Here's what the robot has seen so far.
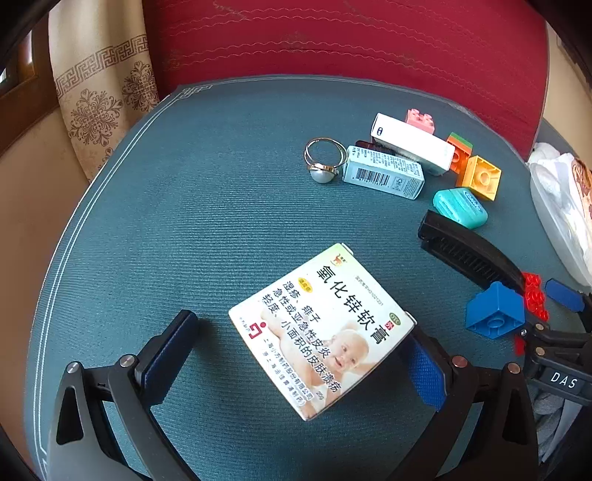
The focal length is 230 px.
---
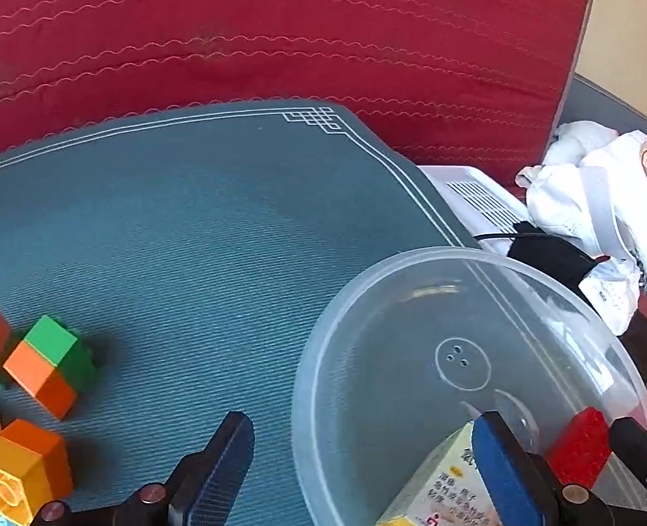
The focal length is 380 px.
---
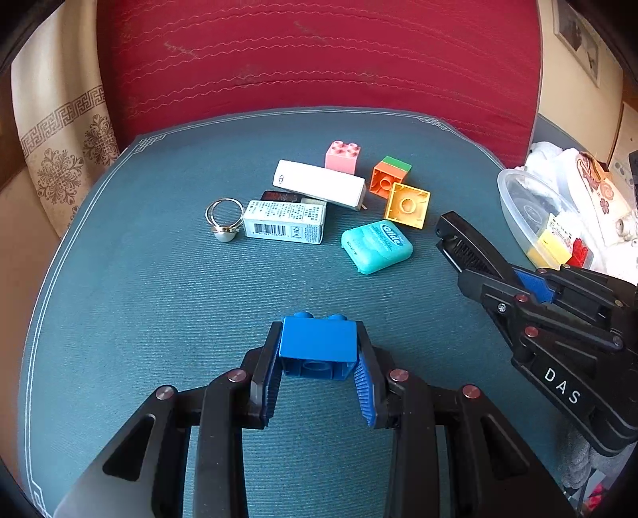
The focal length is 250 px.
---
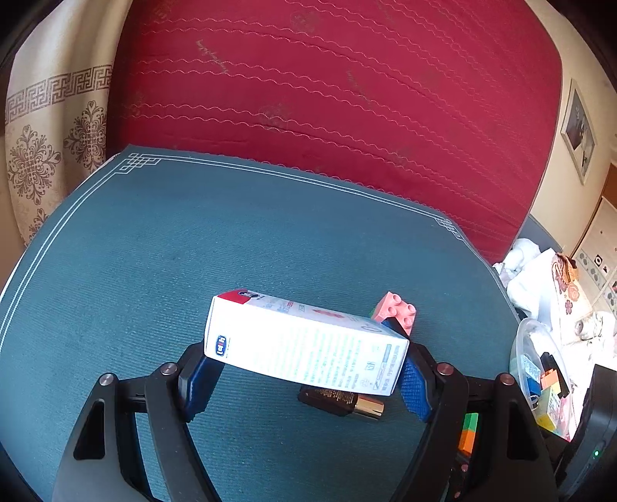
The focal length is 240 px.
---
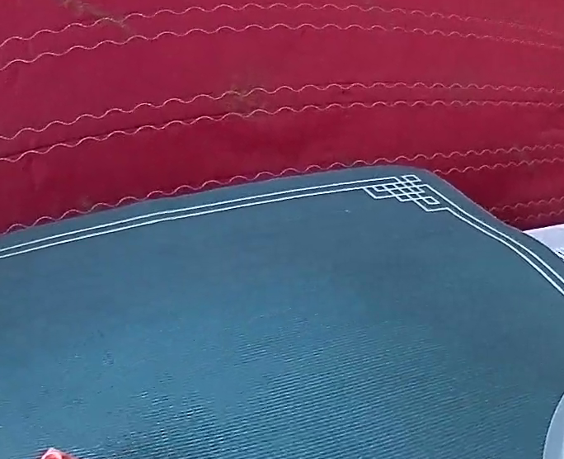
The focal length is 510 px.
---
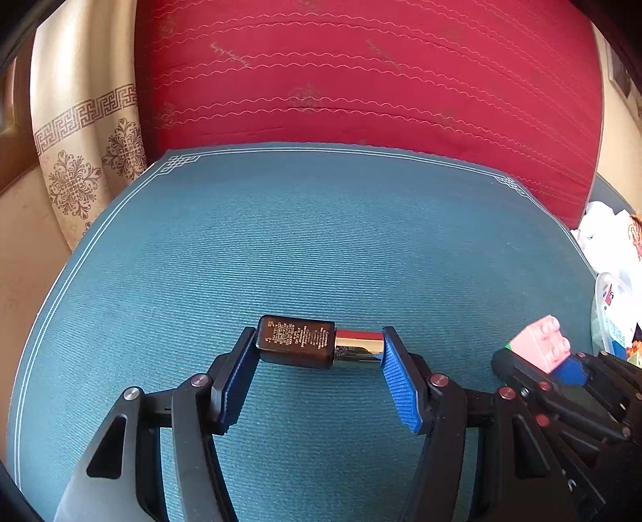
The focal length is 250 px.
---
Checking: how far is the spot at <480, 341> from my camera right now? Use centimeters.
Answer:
Approx. 14.5 cm
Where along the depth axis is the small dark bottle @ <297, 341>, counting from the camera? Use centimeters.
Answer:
Approx. 10.4 cm
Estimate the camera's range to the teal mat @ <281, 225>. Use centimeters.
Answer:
Approx. 22.9 cm
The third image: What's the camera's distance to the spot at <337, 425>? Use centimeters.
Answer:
Approx. 11.7 cm
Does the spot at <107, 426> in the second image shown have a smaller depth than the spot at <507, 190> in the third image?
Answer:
Yes
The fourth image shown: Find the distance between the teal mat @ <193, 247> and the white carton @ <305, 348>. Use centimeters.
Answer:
Approx. 18.1 cm
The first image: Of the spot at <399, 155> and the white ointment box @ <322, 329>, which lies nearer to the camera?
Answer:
The white ointment box @ <322, 329>
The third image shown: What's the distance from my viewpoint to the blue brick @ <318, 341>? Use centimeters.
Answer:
Approx. 9.5 cm
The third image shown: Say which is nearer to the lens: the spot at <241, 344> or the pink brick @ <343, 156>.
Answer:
The spot at <241, 344>
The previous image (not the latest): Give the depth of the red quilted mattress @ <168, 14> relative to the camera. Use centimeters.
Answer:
Approx. 50.7 cm
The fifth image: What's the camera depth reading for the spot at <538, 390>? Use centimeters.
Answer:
Approx. 26.2 cm
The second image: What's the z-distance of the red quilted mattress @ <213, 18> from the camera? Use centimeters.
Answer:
Approx. 44.3 cm
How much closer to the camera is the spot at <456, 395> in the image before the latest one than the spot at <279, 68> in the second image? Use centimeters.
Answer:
27.4 cm
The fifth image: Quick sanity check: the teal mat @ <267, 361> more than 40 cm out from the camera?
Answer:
No
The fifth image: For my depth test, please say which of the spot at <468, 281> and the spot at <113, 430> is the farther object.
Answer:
The spot at <468, 281>
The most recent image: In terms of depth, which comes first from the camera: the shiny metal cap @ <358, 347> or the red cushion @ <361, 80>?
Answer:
The shiny metal cap
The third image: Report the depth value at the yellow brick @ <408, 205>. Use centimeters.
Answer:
Approx. 18.7 cm
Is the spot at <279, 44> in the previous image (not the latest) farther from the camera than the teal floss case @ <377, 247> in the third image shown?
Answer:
Yes
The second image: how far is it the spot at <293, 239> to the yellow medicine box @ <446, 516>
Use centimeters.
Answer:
Approx. 21.3 cm
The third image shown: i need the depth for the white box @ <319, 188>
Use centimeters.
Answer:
Approx. 19.6 cm
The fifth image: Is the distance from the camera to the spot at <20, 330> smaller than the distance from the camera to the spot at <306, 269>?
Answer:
Yes
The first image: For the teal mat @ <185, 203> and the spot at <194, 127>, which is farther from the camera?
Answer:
The spot at <194, 127>
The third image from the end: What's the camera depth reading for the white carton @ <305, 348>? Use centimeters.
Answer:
Approx. 7.7 cm
